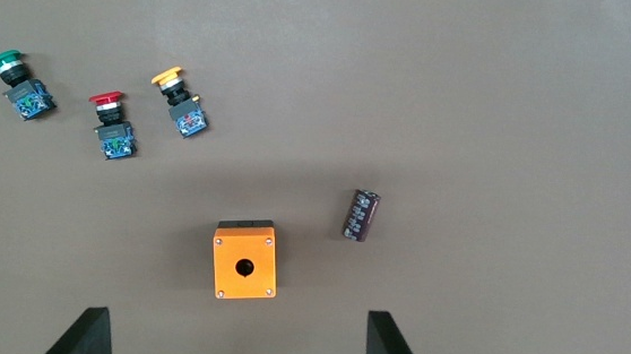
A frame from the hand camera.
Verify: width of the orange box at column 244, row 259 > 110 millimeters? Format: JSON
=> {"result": false}
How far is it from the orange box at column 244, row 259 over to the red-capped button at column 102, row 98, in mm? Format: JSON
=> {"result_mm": 253}
